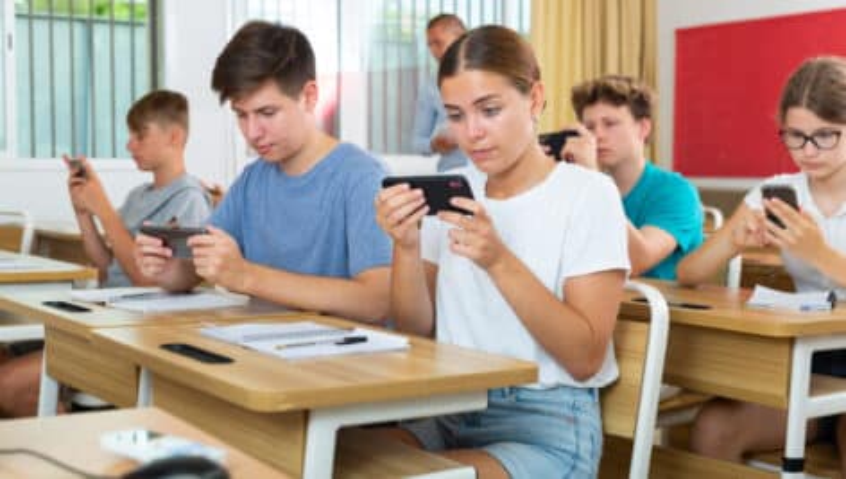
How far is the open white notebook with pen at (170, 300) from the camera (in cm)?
236.5
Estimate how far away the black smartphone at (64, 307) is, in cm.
221.7
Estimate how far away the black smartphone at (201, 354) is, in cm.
167.6
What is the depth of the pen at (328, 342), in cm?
175.0
